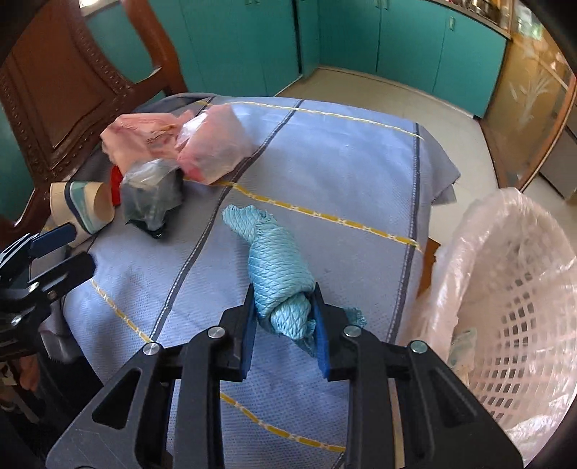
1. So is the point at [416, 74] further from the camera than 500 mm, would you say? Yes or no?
Yes
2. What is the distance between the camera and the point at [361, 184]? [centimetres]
Approximately 18.7 cm
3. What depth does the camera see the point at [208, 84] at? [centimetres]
Approximately 64.1 cm
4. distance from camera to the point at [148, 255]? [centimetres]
Approximately 17.9 cm
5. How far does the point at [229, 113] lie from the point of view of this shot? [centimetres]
Approximately 17.7 cm
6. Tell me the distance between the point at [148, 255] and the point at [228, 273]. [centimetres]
Approximately 8.9 cm
